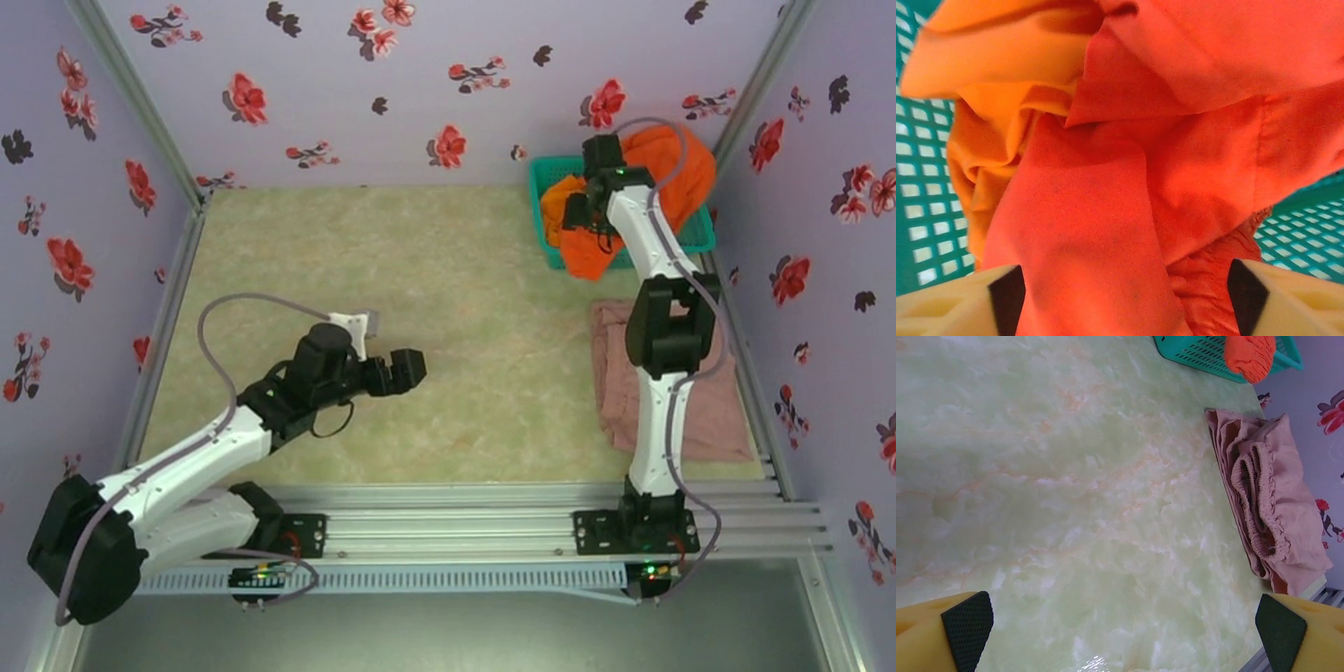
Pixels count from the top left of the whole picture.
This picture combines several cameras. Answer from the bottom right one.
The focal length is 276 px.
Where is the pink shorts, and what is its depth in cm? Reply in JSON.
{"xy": [1288, 490], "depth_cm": 46.2}
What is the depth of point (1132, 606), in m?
0.266
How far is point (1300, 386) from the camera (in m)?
0.629
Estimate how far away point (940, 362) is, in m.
0.224
